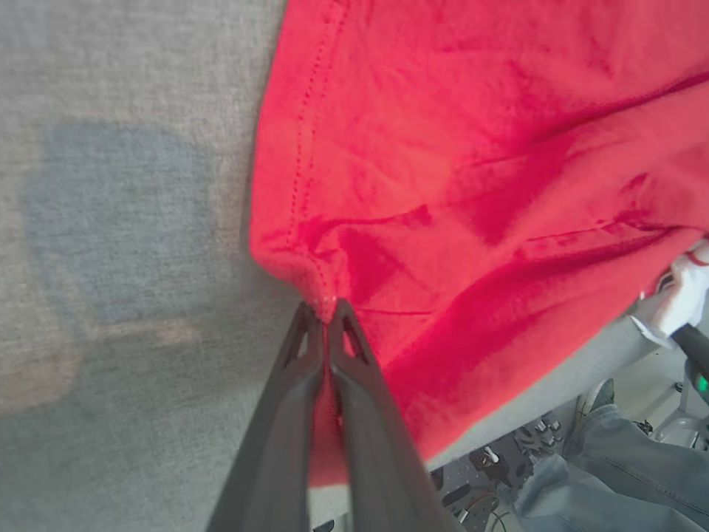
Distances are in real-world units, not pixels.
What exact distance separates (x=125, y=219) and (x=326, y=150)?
6.0cm

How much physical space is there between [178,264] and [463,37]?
12.0cm

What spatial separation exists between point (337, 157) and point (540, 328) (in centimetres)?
12.2

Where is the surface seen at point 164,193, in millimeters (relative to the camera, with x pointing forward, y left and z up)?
(95, 51, 20)

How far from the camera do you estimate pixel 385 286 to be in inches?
4.84

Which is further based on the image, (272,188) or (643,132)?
(643,132)

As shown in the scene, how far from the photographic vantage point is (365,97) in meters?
0.12

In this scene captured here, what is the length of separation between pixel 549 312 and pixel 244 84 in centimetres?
15.9

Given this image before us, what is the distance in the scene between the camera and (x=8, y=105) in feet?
0.25

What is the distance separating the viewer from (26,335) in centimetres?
8.7

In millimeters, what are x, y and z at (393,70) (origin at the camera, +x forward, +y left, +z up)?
(118, -13, 64)

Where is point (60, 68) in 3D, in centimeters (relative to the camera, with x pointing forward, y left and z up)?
(7.9, 6.9, 4.7)

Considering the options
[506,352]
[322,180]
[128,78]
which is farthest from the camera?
[506,352]

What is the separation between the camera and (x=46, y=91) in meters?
0.08

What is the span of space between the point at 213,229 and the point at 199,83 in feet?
0.13

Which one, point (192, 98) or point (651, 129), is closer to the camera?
point (192, 98)

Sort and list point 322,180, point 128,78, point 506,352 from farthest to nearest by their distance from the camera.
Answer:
1. point 506,352
2. point 322,180
3. point 128,78

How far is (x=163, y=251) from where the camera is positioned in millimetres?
99

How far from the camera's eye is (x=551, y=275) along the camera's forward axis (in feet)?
0.57

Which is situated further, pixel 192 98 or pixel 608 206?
pixel 608 206

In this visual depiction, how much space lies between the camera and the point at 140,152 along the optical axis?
9.0cm

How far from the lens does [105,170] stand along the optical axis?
8.7 centimetres

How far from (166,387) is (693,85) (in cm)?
25.8
